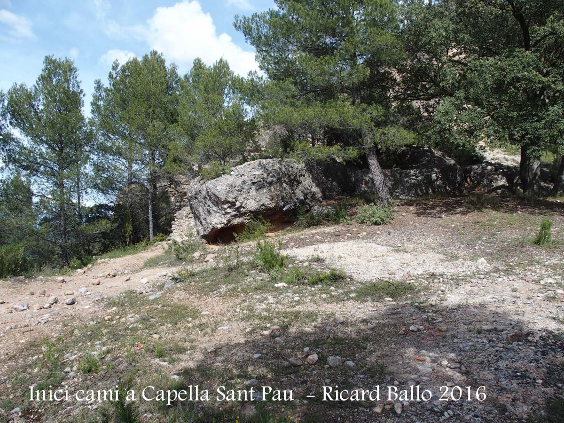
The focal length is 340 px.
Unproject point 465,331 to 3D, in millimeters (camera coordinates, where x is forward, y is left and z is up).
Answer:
(4027, -2191, -1437)

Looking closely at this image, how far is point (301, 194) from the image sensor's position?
12.2m

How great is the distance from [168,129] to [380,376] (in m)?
14.0

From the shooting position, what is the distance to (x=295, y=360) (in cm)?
371

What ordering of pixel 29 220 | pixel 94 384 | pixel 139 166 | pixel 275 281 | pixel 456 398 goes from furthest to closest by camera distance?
pixel 139 166 → pixel 29 220 → pixel 275 281 → pixel 94 384 → pixel 456 398

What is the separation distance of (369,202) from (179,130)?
8392mm

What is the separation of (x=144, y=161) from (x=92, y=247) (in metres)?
4.81

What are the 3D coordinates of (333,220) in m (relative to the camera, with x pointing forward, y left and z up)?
(11.15, -1.70, -0.29)

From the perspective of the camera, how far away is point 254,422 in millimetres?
2793

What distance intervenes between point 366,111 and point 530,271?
21.1 feet

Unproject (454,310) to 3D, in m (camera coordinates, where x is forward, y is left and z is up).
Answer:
(4.67, -2.39, -1.37)

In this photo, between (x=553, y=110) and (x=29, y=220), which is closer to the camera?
(x=553, y=110)

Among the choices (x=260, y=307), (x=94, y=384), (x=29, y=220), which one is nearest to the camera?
(x=94, y=384)

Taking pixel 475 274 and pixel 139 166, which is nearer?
pixel 475 274

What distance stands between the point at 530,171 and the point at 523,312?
10.4 m

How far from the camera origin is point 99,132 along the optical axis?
14711 millimetres

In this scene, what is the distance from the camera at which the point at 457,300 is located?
504 centimetres

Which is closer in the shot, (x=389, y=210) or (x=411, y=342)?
(x=411, y=342)

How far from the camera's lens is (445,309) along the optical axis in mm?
4754

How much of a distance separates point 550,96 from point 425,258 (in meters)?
7.85

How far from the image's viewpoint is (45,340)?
451cm

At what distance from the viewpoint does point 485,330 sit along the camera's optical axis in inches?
157

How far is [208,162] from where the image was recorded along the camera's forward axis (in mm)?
13531
